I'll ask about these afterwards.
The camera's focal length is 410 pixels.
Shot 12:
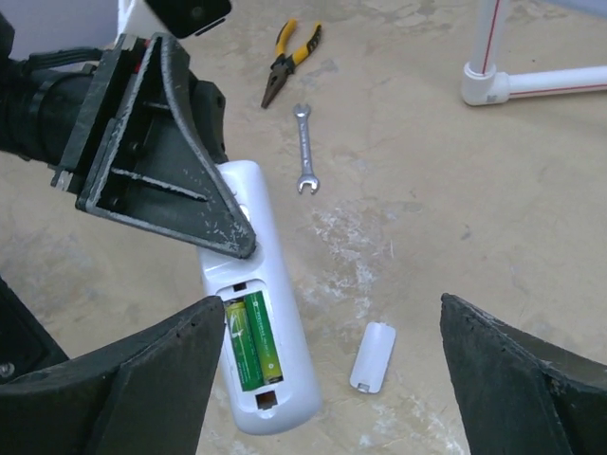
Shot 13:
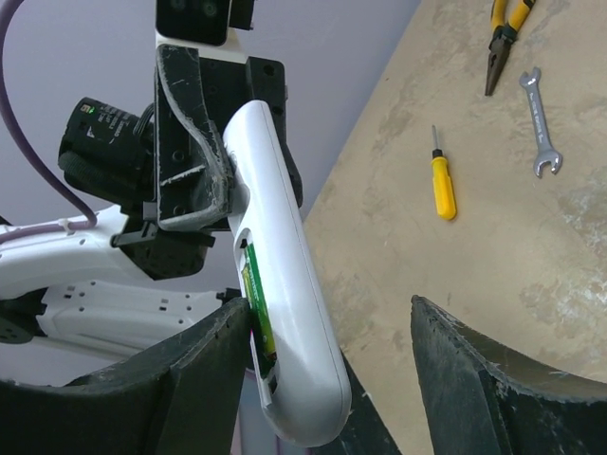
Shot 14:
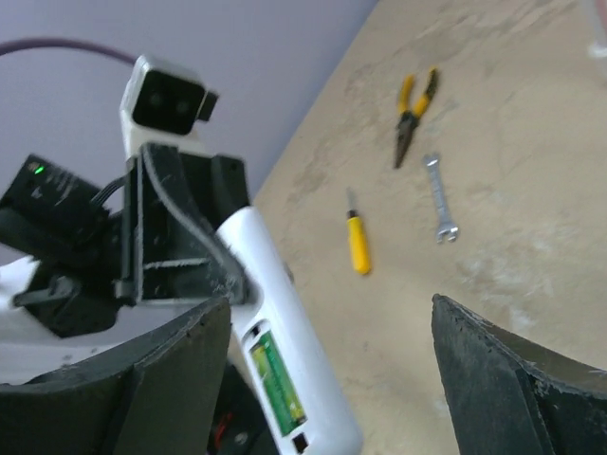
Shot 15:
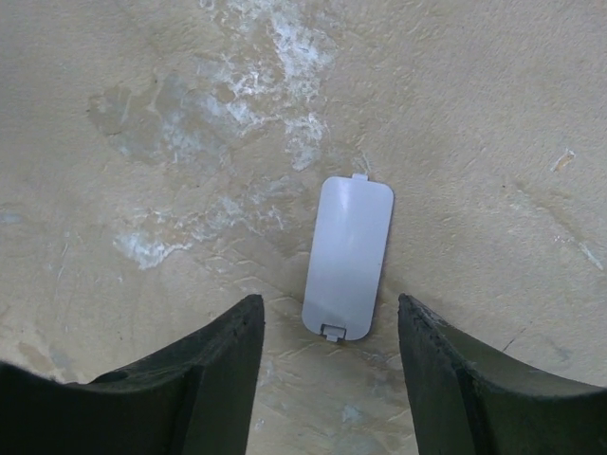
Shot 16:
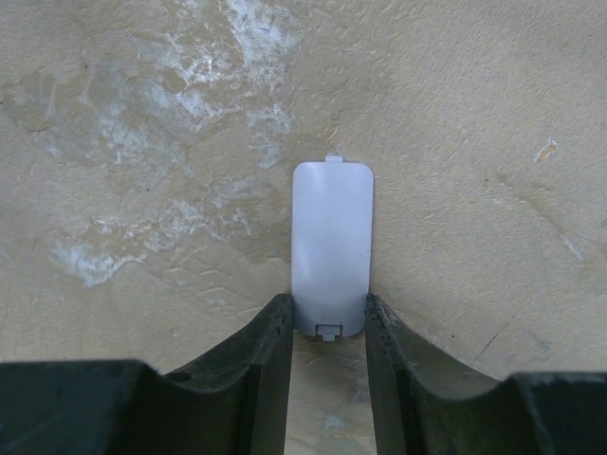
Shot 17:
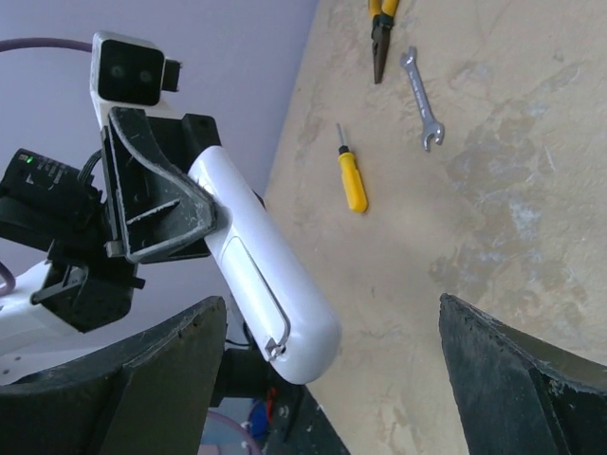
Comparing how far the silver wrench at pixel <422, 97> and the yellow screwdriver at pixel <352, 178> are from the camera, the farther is the yellow screwdriver.
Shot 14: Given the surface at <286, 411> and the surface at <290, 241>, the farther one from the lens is the surface at <290, 241>.
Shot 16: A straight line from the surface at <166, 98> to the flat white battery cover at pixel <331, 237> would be 0.073 m long.
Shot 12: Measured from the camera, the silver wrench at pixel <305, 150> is 0.485 m away.
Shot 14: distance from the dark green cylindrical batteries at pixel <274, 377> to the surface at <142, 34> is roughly 0.671 m
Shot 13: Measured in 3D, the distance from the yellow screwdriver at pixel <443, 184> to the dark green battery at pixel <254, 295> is 0.349 m.
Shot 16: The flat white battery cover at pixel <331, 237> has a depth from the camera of 0.143 m.
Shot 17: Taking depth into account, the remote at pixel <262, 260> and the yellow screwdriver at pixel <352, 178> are 0.269 m apart.
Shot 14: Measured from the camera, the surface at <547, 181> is 0.375 m away.
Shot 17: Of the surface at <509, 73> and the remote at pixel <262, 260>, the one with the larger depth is the surface at <509, 73>.
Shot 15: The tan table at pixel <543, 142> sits 0.141 m from the camera.
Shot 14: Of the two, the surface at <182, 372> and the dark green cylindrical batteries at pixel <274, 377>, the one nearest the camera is the surface at <182, 372>.
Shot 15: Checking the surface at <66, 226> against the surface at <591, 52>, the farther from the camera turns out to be the surface at <66, 226>.
